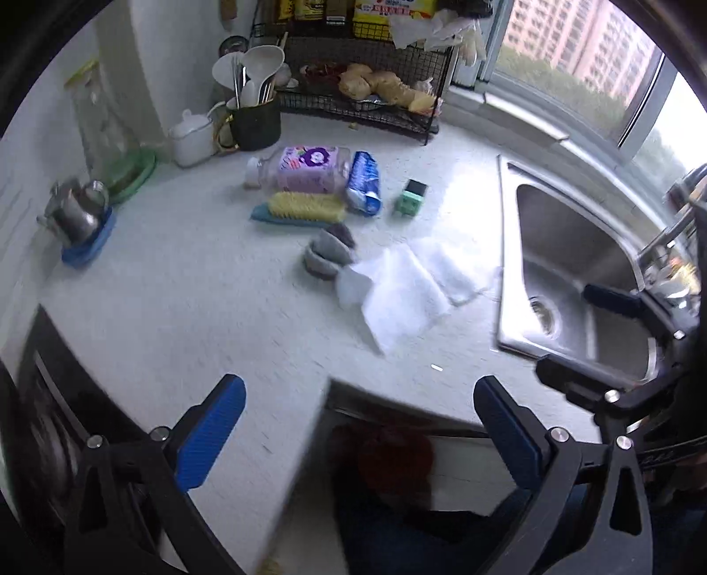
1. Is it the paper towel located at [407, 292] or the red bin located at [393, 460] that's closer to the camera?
paper towel
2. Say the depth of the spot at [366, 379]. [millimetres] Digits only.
232
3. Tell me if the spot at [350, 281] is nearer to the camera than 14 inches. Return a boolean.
True
